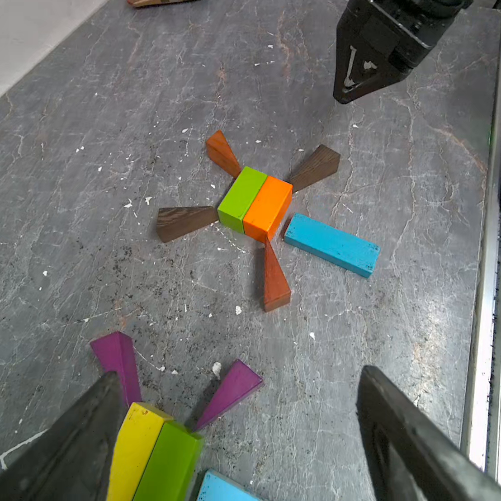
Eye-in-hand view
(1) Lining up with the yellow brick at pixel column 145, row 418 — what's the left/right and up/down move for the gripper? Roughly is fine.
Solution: 3 inches to the left; 6 inches down.
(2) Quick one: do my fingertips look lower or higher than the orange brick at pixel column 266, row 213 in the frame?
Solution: The fingertips are lower in the frame.
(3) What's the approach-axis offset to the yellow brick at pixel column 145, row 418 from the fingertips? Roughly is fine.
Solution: 3 inches.
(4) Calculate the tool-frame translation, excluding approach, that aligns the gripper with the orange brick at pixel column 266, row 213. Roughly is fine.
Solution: Move 1 inch to the right and 2 inches down.
